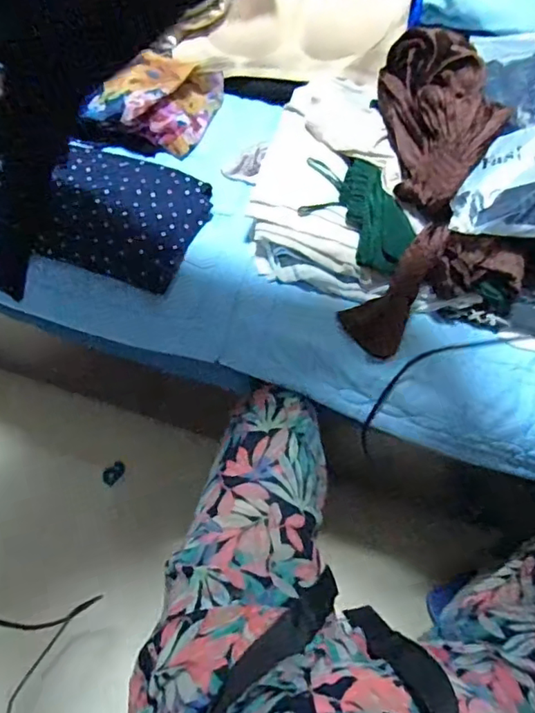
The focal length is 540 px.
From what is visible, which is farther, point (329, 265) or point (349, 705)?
point (329, 265)

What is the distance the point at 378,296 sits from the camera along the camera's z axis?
2.042 feet

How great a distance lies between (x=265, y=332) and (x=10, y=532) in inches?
31.42

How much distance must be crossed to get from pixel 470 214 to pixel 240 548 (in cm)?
40.8

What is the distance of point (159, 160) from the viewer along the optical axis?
28.69 inches

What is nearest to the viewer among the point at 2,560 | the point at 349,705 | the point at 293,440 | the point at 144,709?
the point at 349,705

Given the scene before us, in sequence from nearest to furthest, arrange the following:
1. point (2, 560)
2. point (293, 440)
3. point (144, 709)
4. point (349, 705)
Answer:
point (349, 705) < point (144, 709) < point (293, 440) < point (2, 560)

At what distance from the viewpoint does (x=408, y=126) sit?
0.647 meters

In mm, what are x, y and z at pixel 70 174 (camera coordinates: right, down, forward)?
(-248, -229, 659)

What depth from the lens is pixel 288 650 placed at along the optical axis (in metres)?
0.465

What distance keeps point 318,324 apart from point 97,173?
1.119 feet

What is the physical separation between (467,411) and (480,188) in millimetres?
243

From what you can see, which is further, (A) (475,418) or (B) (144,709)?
(A) (475,418)

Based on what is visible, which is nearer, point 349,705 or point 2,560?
point 349,705

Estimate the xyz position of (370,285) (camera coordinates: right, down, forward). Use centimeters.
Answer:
(11.7, -8.2, 62.4)

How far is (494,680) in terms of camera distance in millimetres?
516

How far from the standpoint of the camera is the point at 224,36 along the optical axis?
30.23 inches

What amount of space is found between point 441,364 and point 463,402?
50 millimetres

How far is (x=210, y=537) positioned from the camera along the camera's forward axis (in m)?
0.524

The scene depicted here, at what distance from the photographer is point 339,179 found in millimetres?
668

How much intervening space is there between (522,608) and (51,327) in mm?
620

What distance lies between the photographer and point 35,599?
107.3 cm

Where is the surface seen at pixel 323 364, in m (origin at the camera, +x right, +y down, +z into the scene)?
(0.065, 0.008, 0.635)
